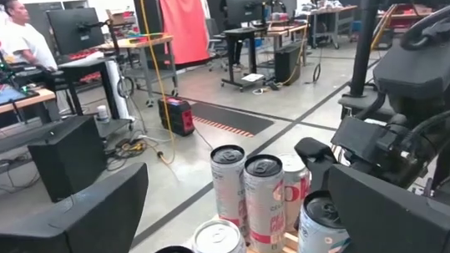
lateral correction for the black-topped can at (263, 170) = right
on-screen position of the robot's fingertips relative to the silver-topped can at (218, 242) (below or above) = above
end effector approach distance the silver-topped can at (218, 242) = 14.6 cm
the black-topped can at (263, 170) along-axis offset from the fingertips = 23.2 cm
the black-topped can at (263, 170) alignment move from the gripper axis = 5.6 cm to the right and 12.7 cm down
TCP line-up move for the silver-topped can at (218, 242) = 0.6 cm to the left and 17.1 cm down
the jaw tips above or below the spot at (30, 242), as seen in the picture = above
